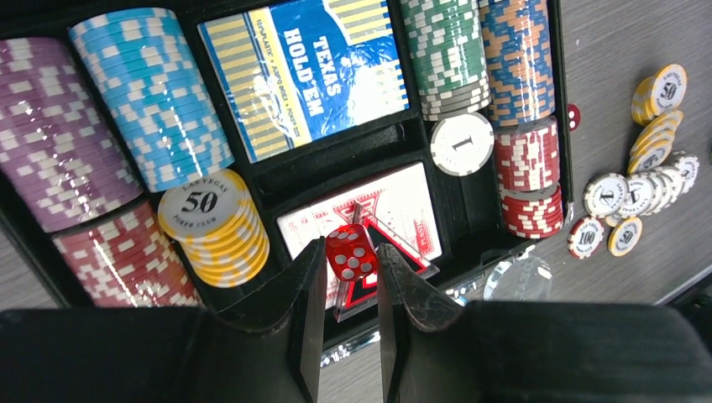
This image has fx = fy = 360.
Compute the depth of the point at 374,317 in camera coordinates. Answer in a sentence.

Judging by eye, the point at 374,317 is 8.6 inches from the camera.

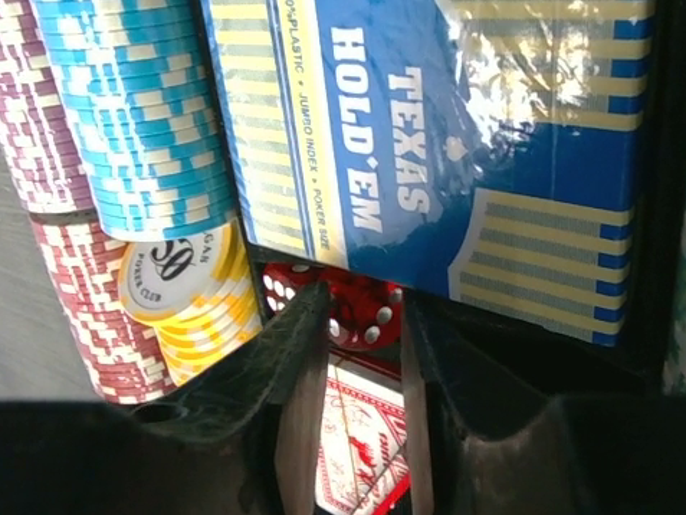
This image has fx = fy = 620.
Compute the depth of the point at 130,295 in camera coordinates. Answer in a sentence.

Judging by eye, the point at 130,295 is 7.0 inches from the camera.

